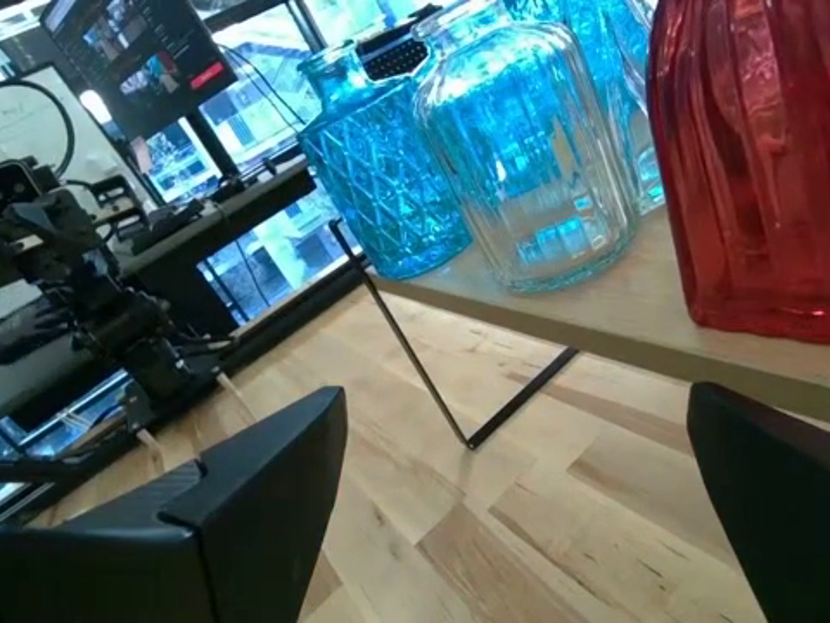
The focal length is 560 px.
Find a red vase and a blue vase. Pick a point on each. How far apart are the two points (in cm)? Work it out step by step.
Red vase: pixel (784, 113), depth ≈ 10.6 cm
Blue vase: pixel (372, 163), depth ≈ 25.8 cm
Gap across the image ≈ 10.8 cm
Depth gap = 25.8 - 10.6 = 15.2 cm
Total distance = √(gap across the image² + depth gap²) = √(10.8² + 15.2²) = 18.6 cm
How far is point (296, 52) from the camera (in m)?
3.60
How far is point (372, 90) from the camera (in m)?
0.25
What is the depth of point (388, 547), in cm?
34.2
